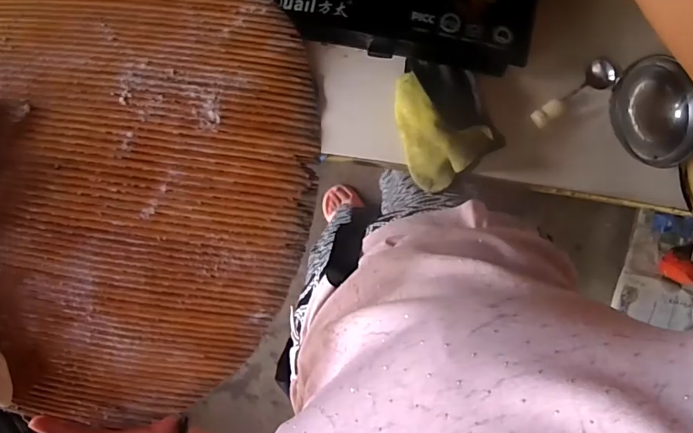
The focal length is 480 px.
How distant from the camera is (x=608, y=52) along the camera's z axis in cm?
51.0

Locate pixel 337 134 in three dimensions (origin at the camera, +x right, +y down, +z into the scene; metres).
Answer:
(-0.011, -0.098, 0.566)

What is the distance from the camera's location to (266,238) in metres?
0.335

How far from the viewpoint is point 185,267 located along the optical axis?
1.064 feet

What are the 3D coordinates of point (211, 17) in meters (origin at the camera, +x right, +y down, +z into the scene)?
(-0.106, -0.147, 0.326)

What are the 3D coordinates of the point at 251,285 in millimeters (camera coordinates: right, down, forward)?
(-69, 49, 333)

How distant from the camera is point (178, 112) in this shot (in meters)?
0.323

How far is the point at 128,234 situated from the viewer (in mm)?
316

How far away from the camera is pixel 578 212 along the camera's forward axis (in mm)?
1327

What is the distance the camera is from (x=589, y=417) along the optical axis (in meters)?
0.162

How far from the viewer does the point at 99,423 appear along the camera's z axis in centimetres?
30.4

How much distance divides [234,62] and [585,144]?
0.451 metres

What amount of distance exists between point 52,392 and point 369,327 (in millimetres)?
258

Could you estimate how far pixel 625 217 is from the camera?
1345mm

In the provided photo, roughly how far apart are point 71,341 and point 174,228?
0.121 metres
